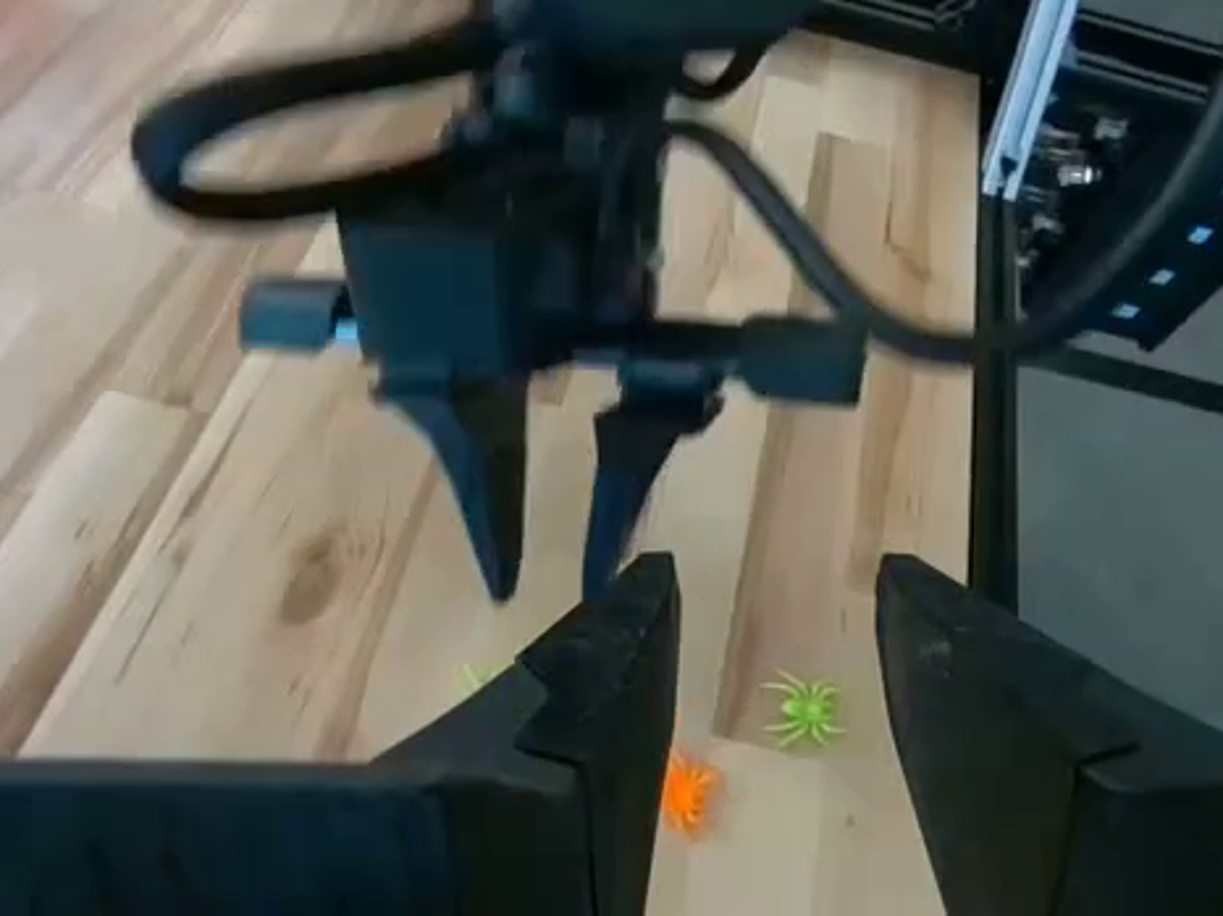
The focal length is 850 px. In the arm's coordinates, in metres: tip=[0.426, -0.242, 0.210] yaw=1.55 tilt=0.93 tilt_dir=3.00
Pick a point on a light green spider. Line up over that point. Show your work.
Light green spider: pixel (812, 696)
Where the gripper would land: (636, 843)
Offset right in the picture ≈ 0.064 m
Offset up in the picture ≈ 0.052 m
Picture right, in the arm's axes = (cos(yaw), sin(yaw)) = (cos(1.55), sin(1.55)) = (0.021, 1.000)
Picture up, in the arm's axes = (-sin(yaw), cos(yaw)) = (-1.000, 0.021)
Move = offset right × picture right + offset up × picture up = 0.064 × (0.021, 1.000) + 0.052 × (-1.000, 0.021) = (-0.051, 0.065) m
Goal = tip + move = (0.426, -0.242) + (-0.051, 0.065) = (0.375, -0.177) m
Length of the move = √((-0.051)² + 0.065²) = 0.083 m
Already lined up (within 0.02 m)? 0.083 ≥ 0.02, so no
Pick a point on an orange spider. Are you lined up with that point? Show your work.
Orange spider: pixel (688, 786)
Where the gripper would land: (636, 843)
Offset right in the picture ≈ 0.018 m
Offset up in the picture ≈ 0.018 m
Picture right, in the arm's axes = (cos(yaw), sin(yaw)) = (cos(1.55), sin(1.55)) = (0.021, 1.000)
Picture up, in the arm's axes = (-sin(yaw), cos(yaw)) = (-1.000, 0.021)
Move = offset right × picture right + offset up × picture up = 0.018 × (0.021, 1.000) + 0.018 × (-1.000, 0.021) = (-0.018, 0.018) m
Goal = tip + move = (0.426, -0.242) + (-0.018, 0.018) = (0.408, -0.224) m
Length of the move = √((-0.018)² + 0.018²) = 0.025 m
Lined up (within 0.02 m)? 0.025 ≥ 0.02, so no
